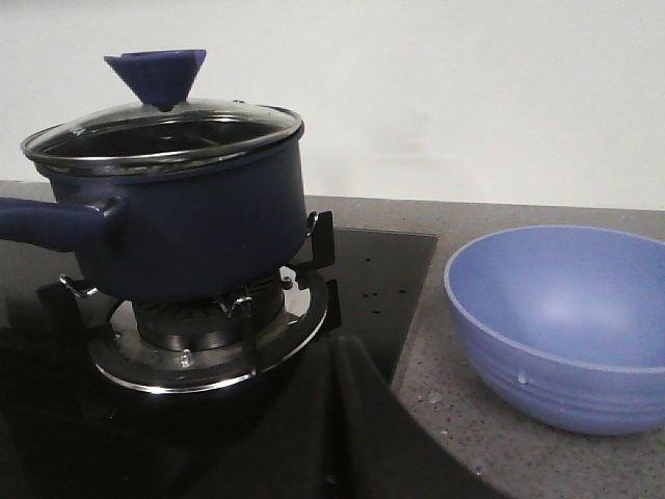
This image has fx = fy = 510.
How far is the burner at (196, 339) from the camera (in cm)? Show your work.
Actual span ≈ 16.2 cm
Opposite edges: (93, 361), (325, 312)
Apparent span = √((325 - 93)² + (361 - 312)²) = 237 px
Distance = focal length · actual span / apparent span = 510 · 16.2 / 237 = 34.9 cm
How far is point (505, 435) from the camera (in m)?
0.282
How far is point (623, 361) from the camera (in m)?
0.318
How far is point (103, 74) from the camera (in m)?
0.649
